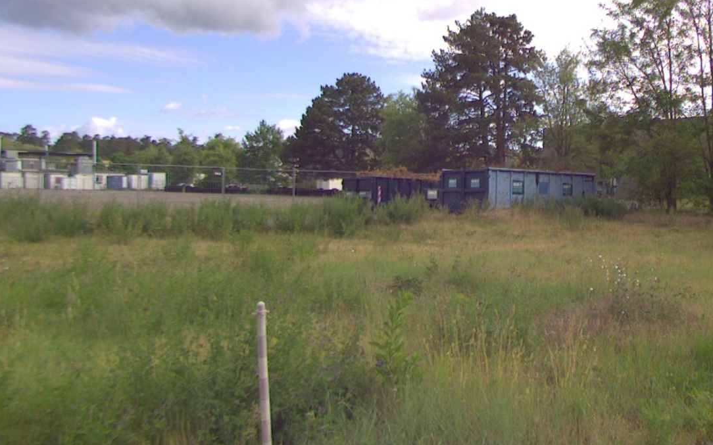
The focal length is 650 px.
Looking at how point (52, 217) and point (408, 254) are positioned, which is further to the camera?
point (52, 217)

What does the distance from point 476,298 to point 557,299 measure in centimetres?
112

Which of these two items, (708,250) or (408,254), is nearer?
(408,254)

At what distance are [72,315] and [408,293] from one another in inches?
159

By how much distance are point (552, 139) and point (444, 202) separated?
36143 millimetres

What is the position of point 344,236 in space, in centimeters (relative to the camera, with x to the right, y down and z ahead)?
(-24, 33, 1545)

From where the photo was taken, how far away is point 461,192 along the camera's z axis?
23.3 meters

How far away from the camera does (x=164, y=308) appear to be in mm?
6975

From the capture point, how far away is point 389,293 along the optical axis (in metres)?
8.85

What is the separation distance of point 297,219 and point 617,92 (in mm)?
14055

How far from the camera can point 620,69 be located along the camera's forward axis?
2552cm

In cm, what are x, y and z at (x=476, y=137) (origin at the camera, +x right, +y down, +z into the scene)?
(1087, -736, 5765)

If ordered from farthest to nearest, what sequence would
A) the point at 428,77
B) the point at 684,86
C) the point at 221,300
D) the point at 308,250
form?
the point at 428,77 → the point at 684,86 → the point at 308,250 → the point at 221,300

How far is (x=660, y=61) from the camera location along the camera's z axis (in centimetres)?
2265

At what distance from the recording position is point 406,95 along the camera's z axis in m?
79.2

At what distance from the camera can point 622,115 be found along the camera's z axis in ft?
74.2

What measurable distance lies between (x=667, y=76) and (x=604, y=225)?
9182 mm

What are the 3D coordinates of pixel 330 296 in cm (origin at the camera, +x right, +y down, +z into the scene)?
(-26, 78, 726)

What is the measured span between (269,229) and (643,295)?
10.6m

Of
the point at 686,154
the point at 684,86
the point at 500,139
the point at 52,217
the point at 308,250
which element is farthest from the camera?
the point at 500,139

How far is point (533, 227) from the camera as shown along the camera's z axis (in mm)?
18296

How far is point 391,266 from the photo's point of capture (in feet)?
33.5

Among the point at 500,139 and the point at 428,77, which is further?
the point at 428,77
